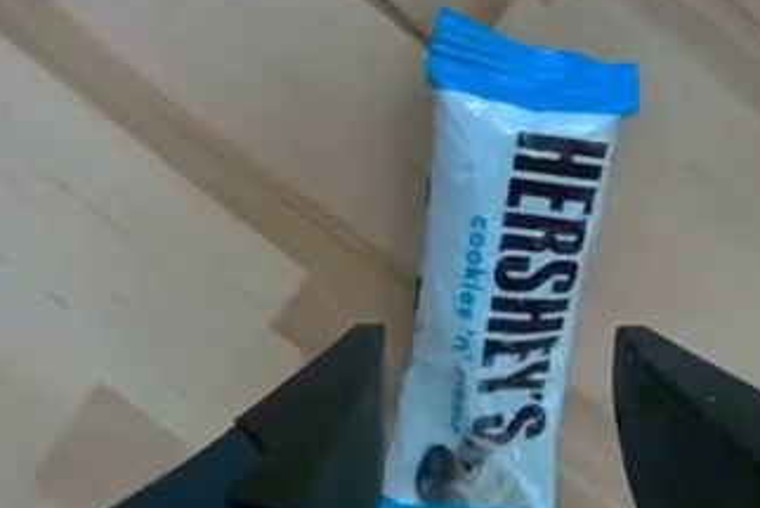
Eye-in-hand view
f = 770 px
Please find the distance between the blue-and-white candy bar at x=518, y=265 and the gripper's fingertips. 17 millimeters
